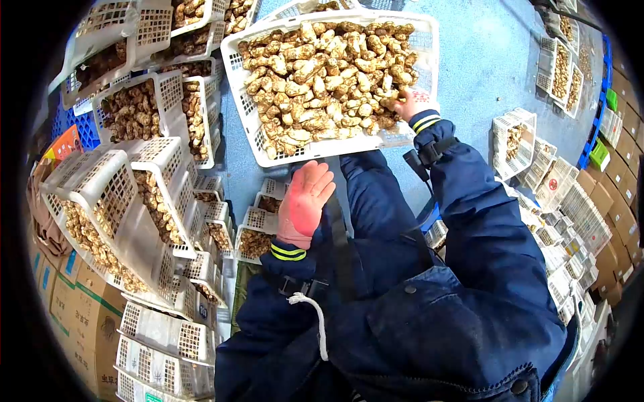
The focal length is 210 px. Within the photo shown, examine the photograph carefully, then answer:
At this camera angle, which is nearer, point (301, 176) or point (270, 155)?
point (301, 176)

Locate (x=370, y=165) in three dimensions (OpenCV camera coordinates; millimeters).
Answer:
(108, -116, 661)

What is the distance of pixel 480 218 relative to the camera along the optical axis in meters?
0.274

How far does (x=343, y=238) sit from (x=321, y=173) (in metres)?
0.146

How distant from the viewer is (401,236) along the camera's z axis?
466 millimetres

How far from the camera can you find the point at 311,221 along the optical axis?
0.374 m

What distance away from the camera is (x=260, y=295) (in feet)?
0.973

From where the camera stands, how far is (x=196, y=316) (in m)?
0.571

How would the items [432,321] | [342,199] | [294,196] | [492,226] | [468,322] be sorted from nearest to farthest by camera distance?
[468,322], [432,321], [492,226], [294,196], [342,199]

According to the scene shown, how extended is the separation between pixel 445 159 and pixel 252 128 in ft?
1.394

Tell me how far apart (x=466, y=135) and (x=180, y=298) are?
5.342ft

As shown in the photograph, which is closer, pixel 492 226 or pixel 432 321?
pixel 432 321

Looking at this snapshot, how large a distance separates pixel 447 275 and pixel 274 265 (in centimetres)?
25.4

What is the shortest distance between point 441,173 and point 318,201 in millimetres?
231

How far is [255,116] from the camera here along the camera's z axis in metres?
0.452

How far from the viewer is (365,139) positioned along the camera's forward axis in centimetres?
51.9

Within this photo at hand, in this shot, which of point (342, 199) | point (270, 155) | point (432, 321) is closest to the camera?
point (432, 321)

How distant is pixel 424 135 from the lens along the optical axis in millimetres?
337

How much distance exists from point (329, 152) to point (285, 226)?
0.259 m

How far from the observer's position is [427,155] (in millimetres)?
359

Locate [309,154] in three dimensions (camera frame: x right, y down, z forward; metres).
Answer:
(-0.070, -0.119, 0.519)

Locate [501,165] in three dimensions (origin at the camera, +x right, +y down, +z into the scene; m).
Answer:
(1.159, -0.254, 1.098)
